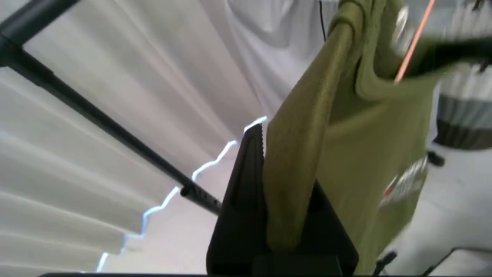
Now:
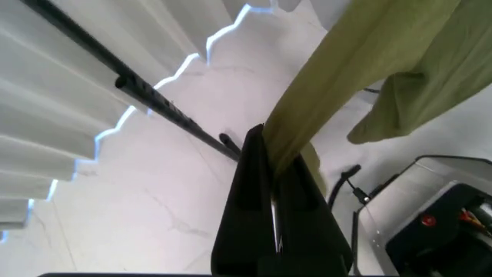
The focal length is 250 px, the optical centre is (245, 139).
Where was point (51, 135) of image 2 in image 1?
[110, 212]
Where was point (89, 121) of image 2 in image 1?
[140, 200]
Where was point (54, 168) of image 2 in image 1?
[106, 241]
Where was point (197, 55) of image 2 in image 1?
[234, 142]
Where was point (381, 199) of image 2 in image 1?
out of view
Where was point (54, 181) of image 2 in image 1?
[105, 254]
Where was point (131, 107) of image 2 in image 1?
[177, 187]
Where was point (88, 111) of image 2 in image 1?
[142, 192]
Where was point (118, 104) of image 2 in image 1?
[165, 185]
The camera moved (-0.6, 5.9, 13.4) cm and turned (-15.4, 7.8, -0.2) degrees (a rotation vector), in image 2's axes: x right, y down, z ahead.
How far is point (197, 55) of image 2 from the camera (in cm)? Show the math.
Match in image 1: (234, 142)
Lens distortion: small
Without the rotation = (234, 142) rotated by (15.4, -7.8, 0.2) degrees = (198, 73)
Shift in y = 73 - 55 = 18 px
Pixels from centre = 73 - 139 = -66 px
Depth = (focal length * move down - pixels from centre * move ahead) / shift = (250 * 5.9 - (-66) * 13.4) / 18 = (1475 - (-884.4)) / 18 = 2359.4 / 18 = 131.1 cm
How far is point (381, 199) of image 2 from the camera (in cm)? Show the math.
Match in image 1: out of view, so can't triangulate
Depth ~ 69.3 cm
